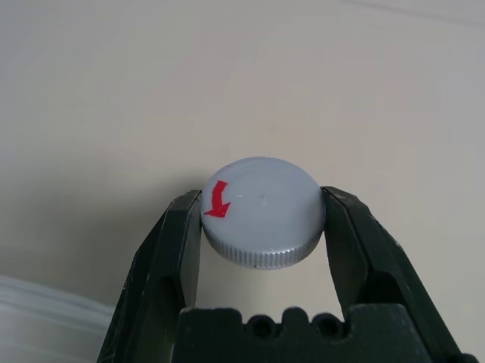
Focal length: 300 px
**Question:** Measure the width of the round grey cap from the image.
**Answer:** 4.7 cm.

